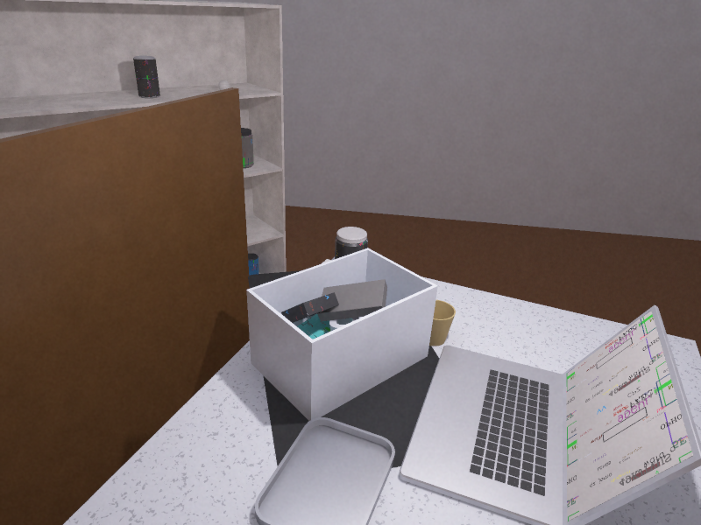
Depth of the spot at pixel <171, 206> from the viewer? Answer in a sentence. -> It's about 118.7 centimeters away.
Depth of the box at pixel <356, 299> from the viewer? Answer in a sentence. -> It's about 95.3 centimeters away.
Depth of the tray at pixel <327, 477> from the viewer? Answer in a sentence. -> It's about 76.5 centimeters away.
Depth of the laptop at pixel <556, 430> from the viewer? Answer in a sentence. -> It's about 86.0 centimeters away.
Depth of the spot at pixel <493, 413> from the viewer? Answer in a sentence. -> It's about 88.7 centimeters away.
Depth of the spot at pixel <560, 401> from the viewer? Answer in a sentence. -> It's about 92.4 centimeters away.
